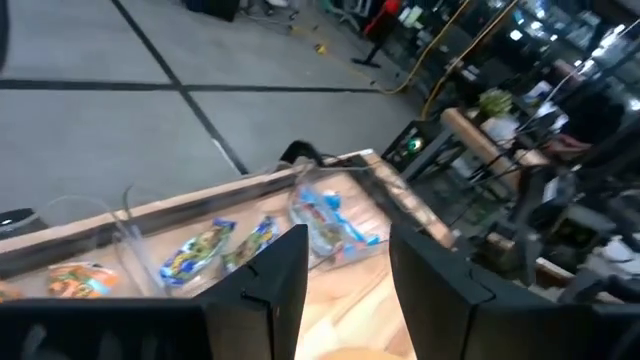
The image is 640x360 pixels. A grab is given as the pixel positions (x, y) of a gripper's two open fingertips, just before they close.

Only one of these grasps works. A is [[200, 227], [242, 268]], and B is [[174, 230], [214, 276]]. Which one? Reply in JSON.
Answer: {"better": "A", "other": "slips"}

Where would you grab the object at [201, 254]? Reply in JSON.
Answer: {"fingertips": [[201, 223], [246, 266]]}

